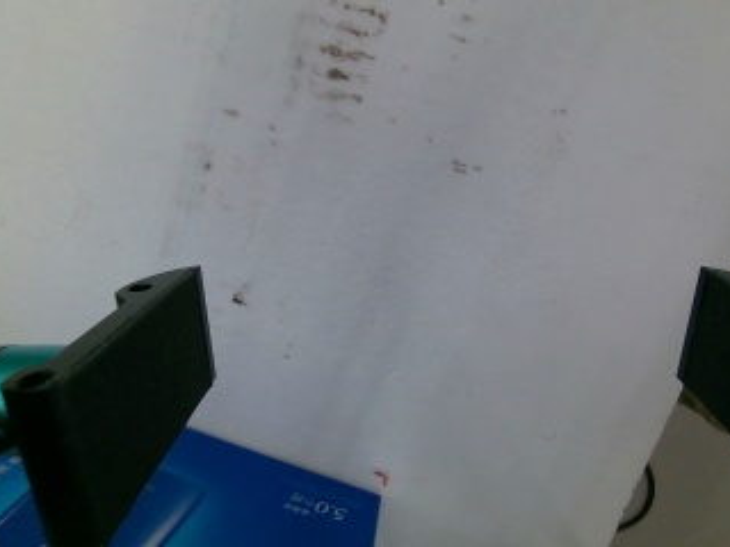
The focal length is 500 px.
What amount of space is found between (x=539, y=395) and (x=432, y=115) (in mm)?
170

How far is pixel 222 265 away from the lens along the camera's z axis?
0.289m

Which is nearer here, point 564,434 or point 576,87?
point 576,87

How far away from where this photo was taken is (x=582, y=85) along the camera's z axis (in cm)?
25.1

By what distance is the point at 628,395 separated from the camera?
0.904 ft

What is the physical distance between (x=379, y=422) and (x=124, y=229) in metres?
0.185

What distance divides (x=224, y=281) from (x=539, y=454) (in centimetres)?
21.1

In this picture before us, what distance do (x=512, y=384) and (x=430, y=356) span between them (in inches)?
1.99

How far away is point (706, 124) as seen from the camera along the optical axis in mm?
247

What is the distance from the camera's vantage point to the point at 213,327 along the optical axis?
295 millimetres

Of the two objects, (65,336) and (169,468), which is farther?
(65,336)

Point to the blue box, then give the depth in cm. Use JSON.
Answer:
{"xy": [261, 502], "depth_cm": 26.6}

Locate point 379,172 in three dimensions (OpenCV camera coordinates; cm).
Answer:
(0.9, -5.5, 27.1)

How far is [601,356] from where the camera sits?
27.4 centimetres

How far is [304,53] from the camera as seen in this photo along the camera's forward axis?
26.5cm

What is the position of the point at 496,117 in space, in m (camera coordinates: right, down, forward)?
(0.070, -0.083, 0.259)

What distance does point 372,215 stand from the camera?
0.902 ft
